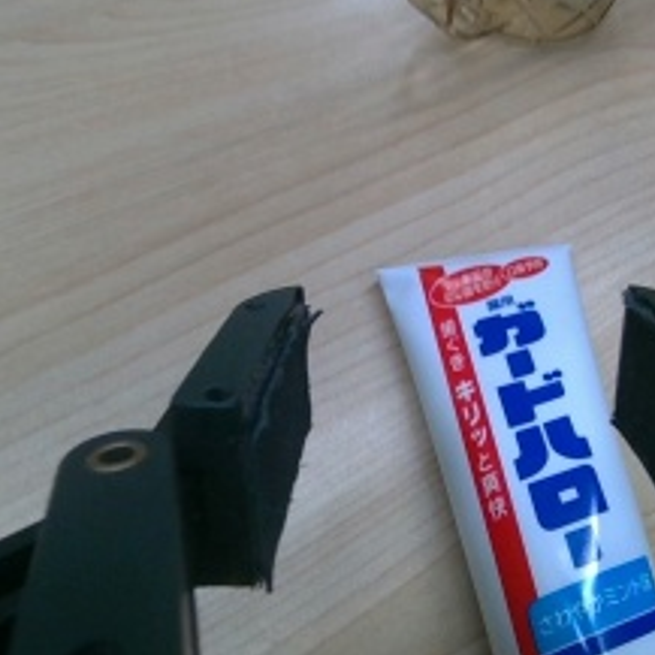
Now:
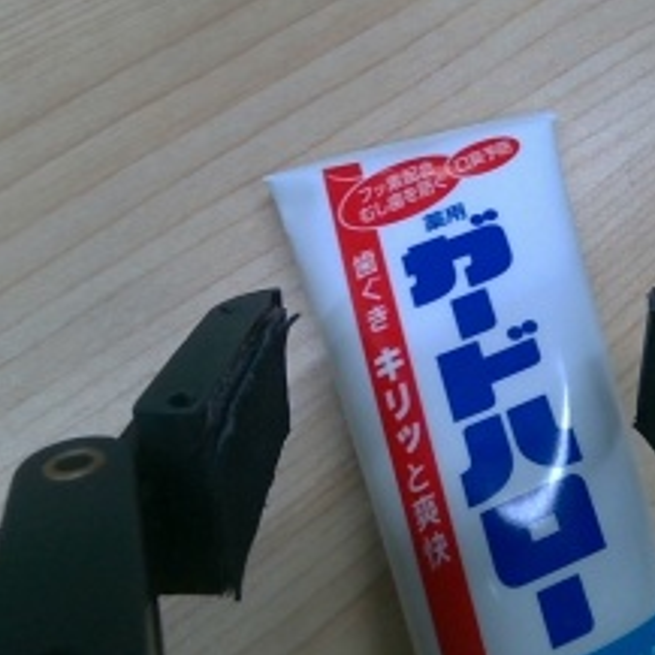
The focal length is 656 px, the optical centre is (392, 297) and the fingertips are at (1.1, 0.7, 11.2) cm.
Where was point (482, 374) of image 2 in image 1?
[527, 401]
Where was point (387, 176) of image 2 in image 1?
[461, 275]
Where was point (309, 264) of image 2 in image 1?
[407, 327]
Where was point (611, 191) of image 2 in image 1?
[607, 300]
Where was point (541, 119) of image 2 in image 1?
[562, 247]
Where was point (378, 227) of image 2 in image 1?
[457, 306]
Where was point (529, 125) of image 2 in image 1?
[554, 250]
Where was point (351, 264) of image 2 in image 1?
[439, 327]
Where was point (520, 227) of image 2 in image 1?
[549, 312]
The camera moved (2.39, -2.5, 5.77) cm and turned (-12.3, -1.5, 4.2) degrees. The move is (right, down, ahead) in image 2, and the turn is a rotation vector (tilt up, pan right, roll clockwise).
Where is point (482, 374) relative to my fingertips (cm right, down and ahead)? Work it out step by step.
In image 1: (527, 401)
Lens distortion: small
Corrected for the turn = (527, 401) rotated by (12.3, 1.5, -4.2) degrees = (546, 249)
Parallax in y = 249 − 374 = -125 px
Pixels from centre = 249 − 297 = -48 px
Depth = (focal length × move down − pixels from centre × move ahead) / parallax = (656 × (-2.5) − (-48) × 5.77) / (-125) = (-1640 − (-276.96)) / (-125) = -1363.04 / (-125) = 10.9 cm
Right of the camera = (x − centre x) × depth / focal length = (482 − 392) × 10.9 / 656 = 1.5 cm
Down from the camera = (y − centre y) × depth / focal length = (374 − 297) × 10.9 / 656 = 1.3 cm
Offset = (right, down, depth) − fingertips = (1.5, 1.3, 10.9) − (1.1, 0.7, 11.2) = (0.4, 0.6, -0.3) cm
Would closing now pinch that exact spot? yes
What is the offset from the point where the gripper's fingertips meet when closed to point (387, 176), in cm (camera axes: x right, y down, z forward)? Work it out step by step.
In image 1: (461, 275)
Lens distortion: small
Corrected for the turn = (461, 275) rotated by (12.3, 1.5, -4.2) degrees = (474, 125)
Parallax in x = 474 − 387 = 87 px
Pixels from centre = 474 − 392 = 82 px
Depth = (focal length × move right − pixels from centre × move ahead) / parallax = (656 × 2.39 − 82 × 5.77) / 87 = (1567.84 − 473.14) / 87 = 1094.7 / 87 = 12.6 cm
Right of the camera = (x − centre x) × depth / focal length = (387 − 392) × 12.6 / 656 = -0.1 cm
Down from the camera = (y − centre y) × depth / focal length = (176 − 297) × 12.6 / 656 = -2.3 cm
Offset = (right, down, depth) − fingertips = (-0.1, -2.3, 12.6) − (1.1, 0.7, 11.2) = (-1.2, -3.0, 1.4) cm
Would closing now pinch that exact spot? no
